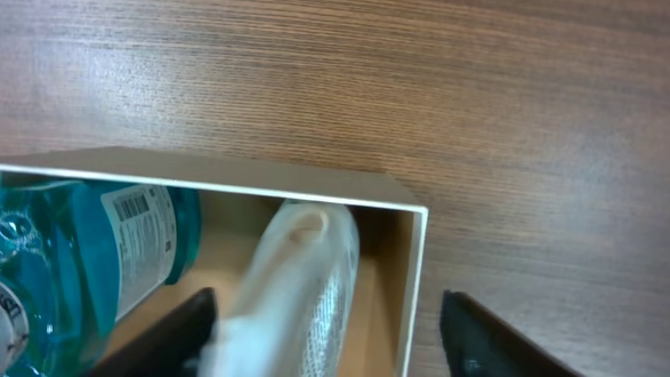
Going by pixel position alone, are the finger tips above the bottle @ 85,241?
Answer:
no
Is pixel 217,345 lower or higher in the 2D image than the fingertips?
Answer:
lower
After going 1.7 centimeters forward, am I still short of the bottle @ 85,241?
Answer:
yes
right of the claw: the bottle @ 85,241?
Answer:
no
